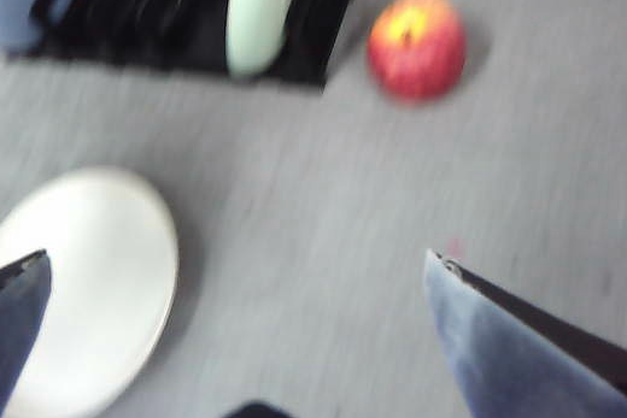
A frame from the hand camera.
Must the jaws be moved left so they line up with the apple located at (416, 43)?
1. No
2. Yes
1
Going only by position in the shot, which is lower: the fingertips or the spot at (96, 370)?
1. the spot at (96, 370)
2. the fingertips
1
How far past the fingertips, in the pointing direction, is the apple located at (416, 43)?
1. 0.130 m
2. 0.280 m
2
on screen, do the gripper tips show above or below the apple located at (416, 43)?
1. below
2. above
1
